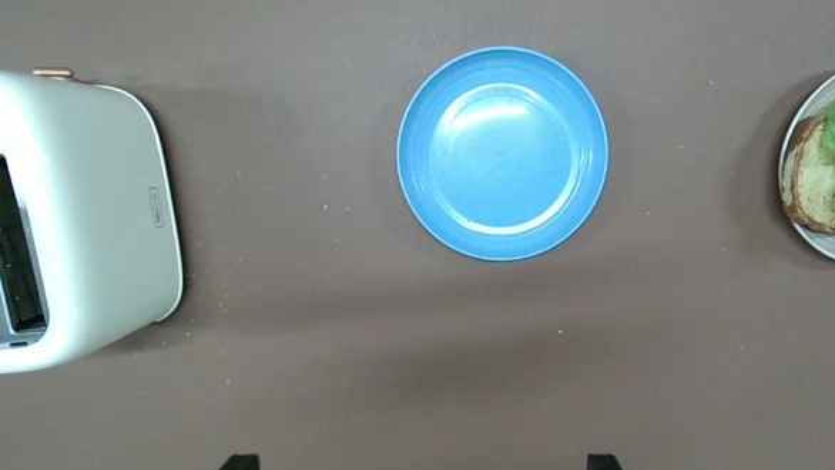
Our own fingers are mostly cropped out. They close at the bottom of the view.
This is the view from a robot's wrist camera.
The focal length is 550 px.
From the fingertips, how would one move along the gripper's axes to arrive at the blue plate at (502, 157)? 50 mm to the right, 125 mm up and 382 mm forward to reach the blue plate.
What lateral offset do the fingertips have to make up to be aligned with the toaster? Roughly 270 mm to the left.
How far does the hand need to go straight ahead to be even with the toaster? Something like 255 mm.
